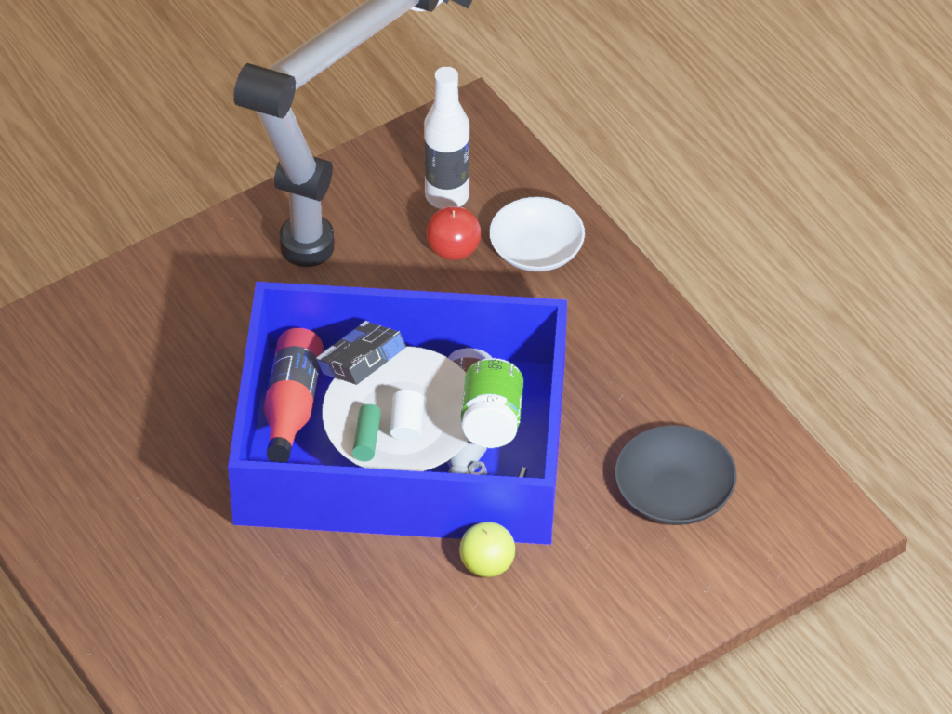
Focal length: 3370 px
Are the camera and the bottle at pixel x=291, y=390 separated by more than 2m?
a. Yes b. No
a
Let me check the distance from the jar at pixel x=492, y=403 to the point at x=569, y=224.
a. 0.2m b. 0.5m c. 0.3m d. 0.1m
b
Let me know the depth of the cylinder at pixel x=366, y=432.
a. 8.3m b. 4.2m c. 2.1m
b
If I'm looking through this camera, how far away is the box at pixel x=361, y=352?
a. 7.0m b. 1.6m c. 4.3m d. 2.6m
c
